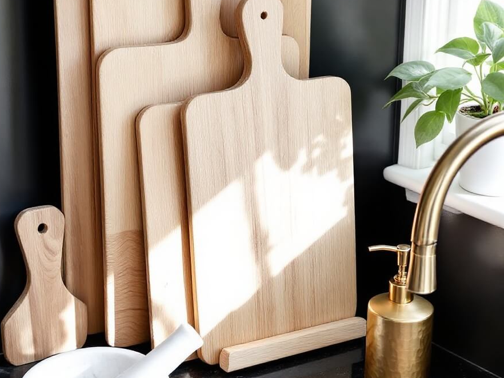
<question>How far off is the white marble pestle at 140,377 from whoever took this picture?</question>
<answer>1.39 m</answer>
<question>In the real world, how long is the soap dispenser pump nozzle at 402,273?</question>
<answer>0.06 m</answer>
